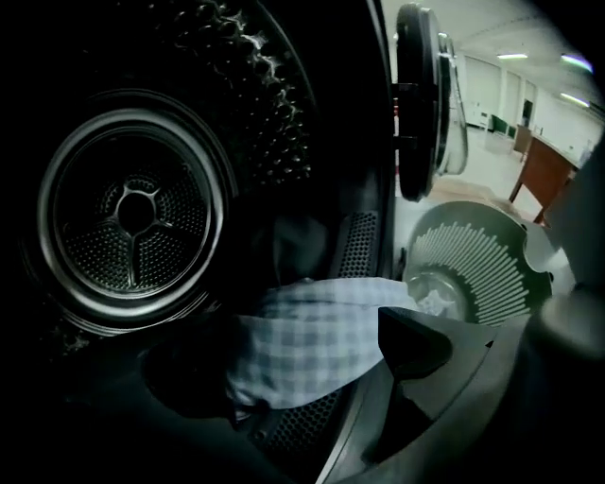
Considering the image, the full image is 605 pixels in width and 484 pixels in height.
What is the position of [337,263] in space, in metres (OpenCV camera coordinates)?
(0.041, 0.029, 0.184)

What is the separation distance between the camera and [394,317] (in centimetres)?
8.4

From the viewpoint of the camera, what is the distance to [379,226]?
191 millimetres

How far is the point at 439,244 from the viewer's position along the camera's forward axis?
29.9 centimetres

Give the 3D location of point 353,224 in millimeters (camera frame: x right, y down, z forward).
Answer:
(68, -25, 202)

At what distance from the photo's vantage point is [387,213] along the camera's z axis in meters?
0.200

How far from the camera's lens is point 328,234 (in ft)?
0.670

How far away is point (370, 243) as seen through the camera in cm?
18.8

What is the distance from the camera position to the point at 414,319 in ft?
0.238

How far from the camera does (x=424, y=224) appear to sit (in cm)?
23.5

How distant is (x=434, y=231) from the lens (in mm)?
266
